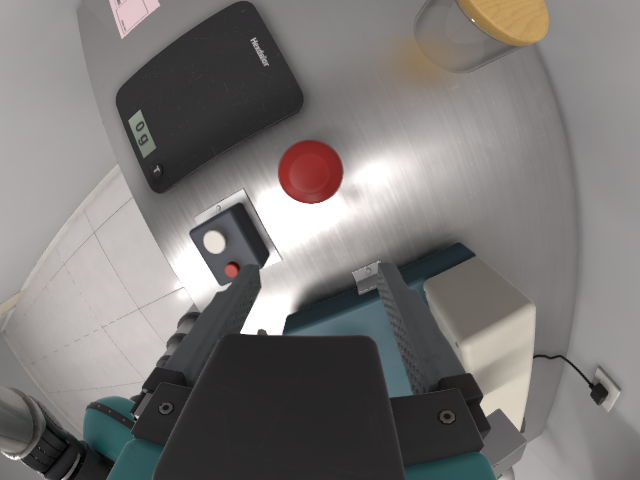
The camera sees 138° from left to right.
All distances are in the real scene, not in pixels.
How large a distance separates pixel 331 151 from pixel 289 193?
5.5 centimetres

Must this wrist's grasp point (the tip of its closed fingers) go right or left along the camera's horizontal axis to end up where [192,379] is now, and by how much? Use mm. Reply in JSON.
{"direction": "left", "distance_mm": 41}

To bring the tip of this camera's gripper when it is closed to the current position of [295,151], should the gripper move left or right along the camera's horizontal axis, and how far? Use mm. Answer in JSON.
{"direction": "left", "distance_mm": 21}

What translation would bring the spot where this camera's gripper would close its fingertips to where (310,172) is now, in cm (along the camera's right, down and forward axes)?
(-0.7, -8.3, 6.5)

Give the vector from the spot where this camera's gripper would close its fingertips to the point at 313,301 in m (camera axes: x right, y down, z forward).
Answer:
(-0.008, 0.059, 0.178)

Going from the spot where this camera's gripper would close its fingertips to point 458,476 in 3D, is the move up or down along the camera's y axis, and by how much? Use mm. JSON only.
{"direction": "down", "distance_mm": 22}

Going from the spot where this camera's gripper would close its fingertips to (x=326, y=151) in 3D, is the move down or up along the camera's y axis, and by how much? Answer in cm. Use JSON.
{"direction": "up", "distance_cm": 10.2}

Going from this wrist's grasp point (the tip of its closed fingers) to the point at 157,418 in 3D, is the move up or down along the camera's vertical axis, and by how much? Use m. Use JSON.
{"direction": "down", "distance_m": 0.020}

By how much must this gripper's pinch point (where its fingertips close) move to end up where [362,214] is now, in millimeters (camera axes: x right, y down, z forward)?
(51, -53, 139)

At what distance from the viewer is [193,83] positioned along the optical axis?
244 mm

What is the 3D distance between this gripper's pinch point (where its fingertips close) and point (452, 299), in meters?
0.137

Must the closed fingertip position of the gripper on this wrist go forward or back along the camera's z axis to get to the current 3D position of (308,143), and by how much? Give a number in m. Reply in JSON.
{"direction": "forward", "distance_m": 0.060}

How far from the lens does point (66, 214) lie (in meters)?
1.108

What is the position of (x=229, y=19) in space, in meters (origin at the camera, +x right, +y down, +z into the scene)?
(-0.104, -0.254, 0.218)

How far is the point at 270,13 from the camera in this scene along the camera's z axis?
230mm

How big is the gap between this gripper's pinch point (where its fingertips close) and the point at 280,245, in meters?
0.162

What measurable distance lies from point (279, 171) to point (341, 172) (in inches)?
2.25

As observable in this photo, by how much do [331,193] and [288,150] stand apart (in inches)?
2.21

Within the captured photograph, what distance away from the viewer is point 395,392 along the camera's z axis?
0.333 m

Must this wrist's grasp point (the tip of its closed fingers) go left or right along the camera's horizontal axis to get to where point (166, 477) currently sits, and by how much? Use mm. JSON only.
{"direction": "left", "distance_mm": 17}
